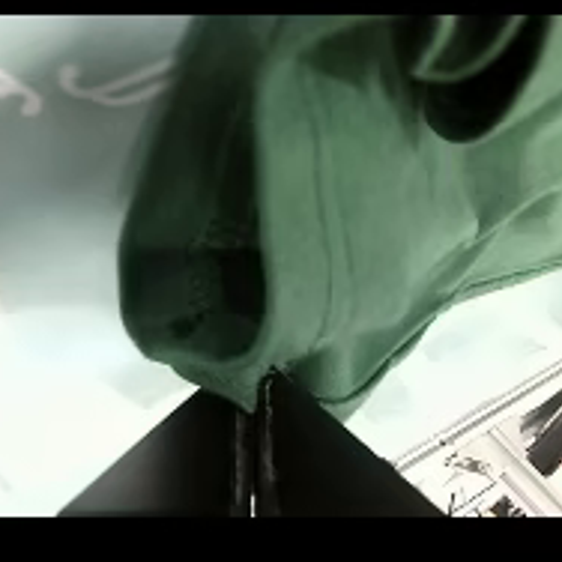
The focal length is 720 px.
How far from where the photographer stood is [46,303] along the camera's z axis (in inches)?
5.95

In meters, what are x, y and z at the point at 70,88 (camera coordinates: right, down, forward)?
(-0.034, -0.032, 0.116)

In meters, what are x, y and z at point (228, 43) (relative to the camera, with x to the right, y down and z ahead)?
(-0.009, -0.042, 0.126)

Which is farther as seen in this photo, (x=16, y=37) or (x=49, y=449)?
(x=49, y=449)

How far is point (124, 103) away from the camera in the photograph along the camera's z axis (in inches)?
4.91

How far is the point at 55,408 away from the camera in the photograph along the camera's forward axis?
181 millimetres

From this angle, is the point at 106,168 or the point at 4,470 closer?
the point at 106,168

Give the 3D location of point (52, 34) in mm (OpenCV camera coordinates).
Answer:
(-35, -38, 108)

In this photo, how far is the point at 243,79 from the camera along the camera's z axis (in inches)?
5.08

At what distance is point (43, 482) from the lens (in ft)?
0.676

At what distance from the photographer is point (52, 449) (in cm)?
19.5

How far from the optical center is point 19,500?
205 millimetres

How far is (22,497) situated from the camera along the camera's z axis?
20.5 cm

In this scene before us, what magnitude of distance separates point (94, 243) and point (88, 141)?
26 millimetres

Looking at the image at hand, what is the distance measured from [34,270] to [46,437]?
66mm

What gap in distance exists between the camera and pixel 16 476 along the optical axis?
0.195 metres

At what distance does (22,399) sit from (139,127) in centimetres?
7.8

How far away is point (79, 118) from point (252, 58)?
0.032 m

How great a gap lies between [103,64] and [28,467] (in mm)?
124

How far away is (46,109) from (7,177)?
0.015 metres
